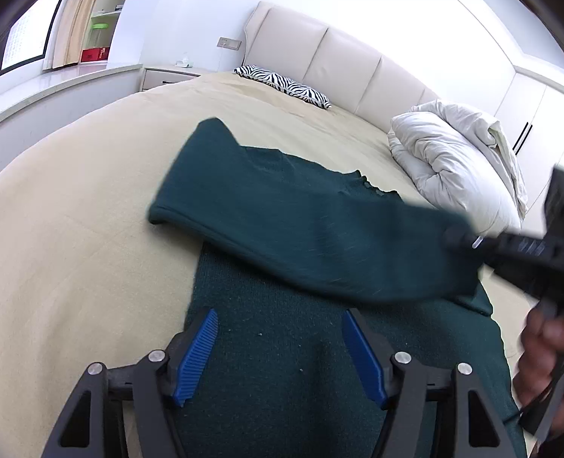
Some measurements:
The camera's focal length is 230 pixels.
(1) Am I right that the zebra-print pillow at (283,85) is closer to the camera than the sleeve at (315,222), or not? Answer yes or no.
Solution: no
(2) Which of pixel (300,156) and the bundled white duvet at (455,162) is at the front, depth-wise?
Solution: pixel (300,156)
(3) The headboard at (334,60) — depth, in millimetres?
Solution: approx. 1237 millimetres
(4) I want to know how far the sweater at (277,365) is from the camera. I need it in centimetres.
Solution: approx. 10.1 centimetres
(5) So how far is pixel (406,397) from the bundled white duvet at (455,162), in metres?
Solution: approx. 0.664 metres
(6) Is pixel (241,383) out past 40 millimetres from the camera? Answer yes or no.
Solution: yes
